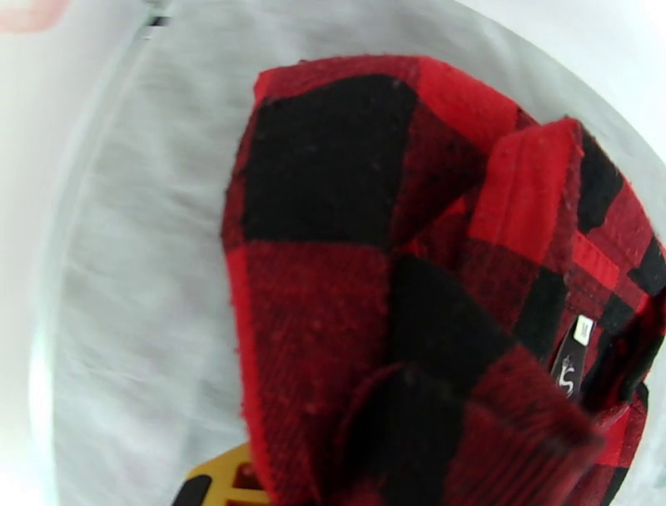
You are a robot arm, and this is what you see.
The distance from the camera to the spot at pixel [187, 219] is 14.4 cm.
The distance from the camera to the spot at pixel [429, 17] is 14.3 cm.
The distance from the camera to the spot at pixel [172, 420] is 14.6 cm.
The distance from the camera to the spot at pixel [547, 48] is 14.1 cm.
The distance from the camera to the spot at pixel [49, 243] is 14.3 cm.
